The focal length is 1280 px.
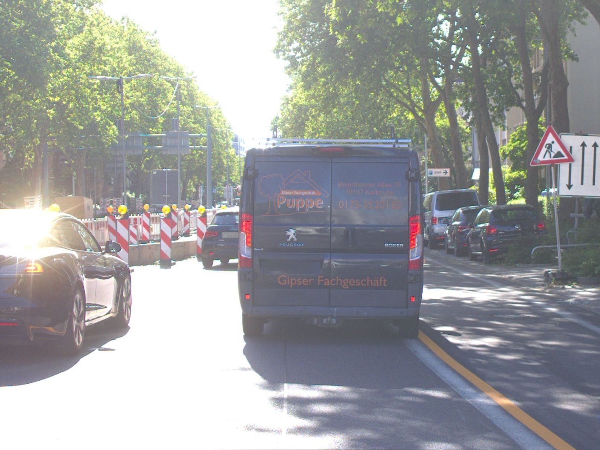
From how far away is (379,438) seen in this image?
28.0 ft

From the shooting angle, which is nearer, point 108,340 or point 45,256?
point 45,256

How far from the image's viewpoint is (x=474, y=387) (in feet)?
35.9

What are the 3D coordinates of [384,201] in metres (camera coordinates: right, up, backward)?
(0.89, 0.25, -13.47)

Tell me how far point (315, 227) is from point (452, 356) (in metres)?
1.94

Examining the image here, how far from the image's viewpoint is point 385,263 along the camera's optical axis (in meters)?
13.5

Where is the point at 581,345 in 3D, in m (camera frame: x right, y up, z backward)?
(3.16, -1.34, -14.37)

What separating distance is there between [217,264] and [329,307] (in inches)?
683

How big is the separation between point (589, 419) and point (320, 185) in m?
4.81

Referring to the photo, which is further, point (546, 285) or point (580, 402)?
point (546, 285)

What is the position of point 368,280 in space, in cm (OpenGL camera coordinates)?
(72, -58, -1352)

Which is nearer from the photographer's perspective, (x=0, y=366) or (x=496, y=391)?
(x=496, y=391)

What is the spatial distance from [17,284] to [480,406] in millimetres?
4329

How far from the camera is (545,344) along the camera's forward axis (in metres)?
14.5

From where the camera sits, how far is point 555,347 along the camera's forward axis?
46.4 feet

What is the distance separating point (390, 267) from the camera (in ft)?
44.2

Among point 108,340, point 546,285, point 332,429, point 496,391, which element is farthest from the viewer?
point 546,285

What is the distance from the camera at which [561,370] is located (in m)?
12.3

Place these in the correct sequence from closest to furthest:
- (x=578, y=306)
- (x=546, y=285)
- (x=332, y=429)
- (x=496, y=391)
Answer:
1. (x=332, y=429)
2. (x=496, y=391)
3. (x=578, y=306)
4. (x=546, y=285)

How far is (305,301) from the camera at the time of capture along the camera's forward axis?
44.3 feet

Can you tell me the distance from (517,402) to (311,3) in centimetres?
5570

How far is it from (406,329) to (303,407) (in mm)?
4689

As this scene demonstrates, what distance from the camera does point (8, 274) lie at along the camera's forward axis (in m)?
11.5
